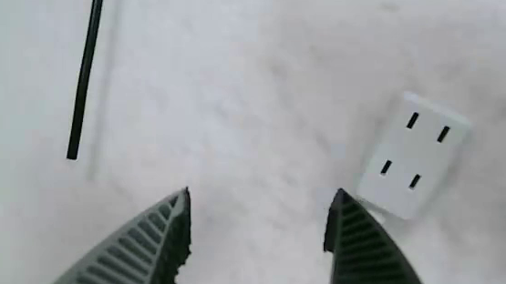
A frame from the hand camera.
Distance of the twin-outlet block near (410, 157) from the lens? About 17.2 centimeters.
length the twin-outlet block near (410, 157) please About 4.8 centimeters, I think.
